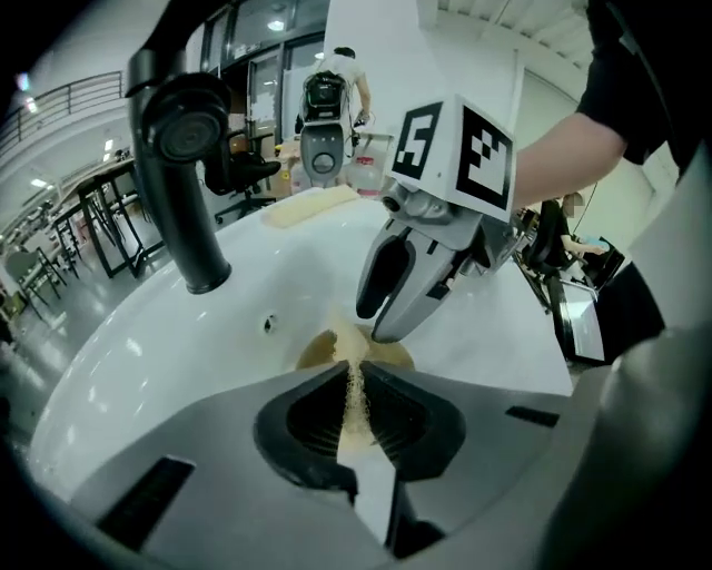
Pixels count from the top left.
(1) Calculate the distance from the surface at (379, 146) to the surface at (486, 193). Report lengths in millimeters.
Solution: 1905 millimeters.
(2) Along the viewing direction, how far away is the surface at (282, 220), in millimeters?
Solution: 219 millimeters.
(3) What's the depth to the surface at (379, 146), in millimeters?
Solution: 1432 millimeters.
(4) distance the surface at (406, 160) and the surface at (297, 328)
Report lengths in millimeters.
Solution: 173 millimeters.
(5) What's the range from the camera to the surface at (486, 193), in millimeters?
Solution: 78 millimeters.
